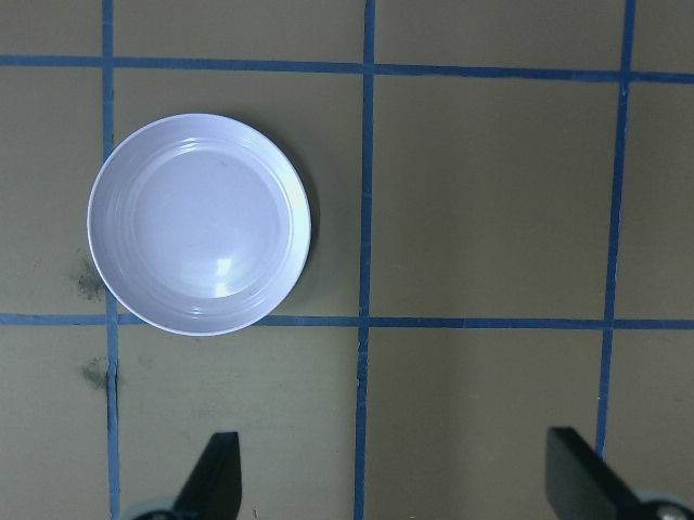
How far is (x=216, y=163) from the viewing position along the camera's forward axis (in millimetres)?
470

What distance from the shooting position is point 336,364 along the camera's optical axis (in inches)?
19.31

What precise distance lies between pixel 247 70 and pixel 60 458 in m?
0.42

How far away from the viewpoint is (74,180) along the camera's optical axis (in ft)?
1.54

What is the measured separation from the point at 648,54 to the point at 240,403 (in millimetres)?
519

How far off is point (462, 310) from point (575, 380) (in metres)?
0.14

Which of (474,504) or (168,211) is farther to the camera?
(474,504)

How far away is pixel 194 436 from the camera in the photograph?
49.2cm

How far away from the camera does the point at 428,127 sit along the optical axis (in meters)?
0.48

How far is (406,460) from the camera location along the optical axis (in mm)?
500

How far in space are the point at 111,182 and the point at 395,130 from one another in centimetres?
26.5

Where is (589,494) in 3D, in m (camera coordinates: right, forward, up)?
(0.056, 0.118, -0.056)

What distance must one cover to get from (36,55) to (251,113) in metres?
0.20

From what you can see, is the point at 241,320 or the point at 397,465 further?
the point at 397,465

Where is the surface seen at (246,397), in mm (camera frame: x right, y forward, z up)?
(-104, 491, -137)

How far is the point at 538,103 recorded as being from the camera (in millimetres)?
477

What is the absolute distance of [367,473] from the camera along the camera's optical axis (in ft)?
1.64

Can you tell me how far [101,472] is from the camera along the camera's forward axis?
49.2 centimetres

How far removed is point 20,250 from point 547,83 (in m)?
0.53

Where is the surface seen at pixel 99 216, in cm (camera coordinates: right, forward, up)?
(-23.0, 45.4, 3.7)
